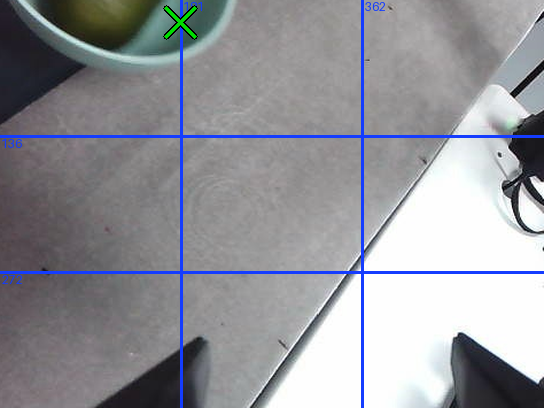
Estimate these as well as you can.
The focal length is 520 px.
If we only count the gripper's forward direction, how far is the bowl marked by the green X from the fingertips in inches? Approx. 11.0 inches.
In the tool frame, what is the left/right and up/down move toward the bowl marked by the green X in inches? Move 4.1 inches to the left and 3.0 inches up.
